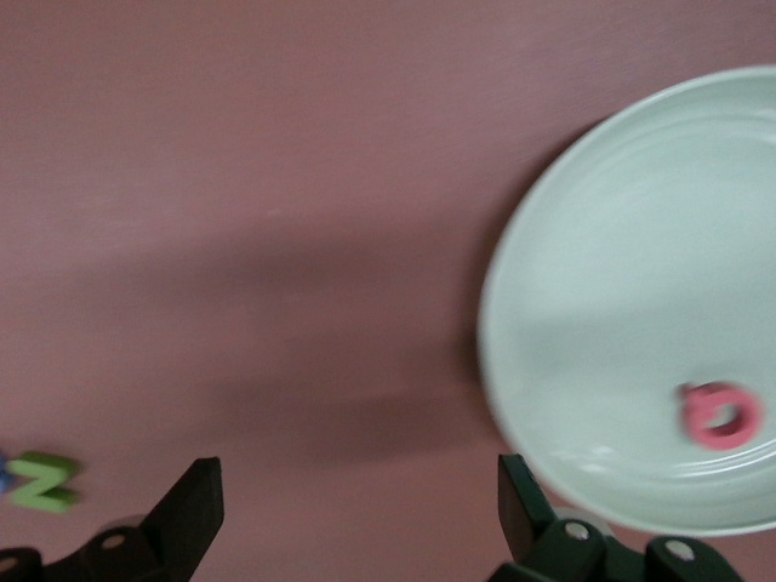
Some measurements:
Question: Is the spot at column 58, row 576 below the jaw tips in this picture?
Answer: yes

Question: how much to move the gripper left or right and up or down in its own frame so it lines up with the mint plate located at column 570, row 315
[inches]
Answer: 3.7 to the right, 1.7 up

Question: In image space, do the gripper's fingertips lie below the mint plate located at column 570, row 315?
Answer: yes

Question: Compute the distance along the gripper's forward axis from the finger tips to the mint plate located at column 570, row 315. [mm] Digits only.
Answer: 55

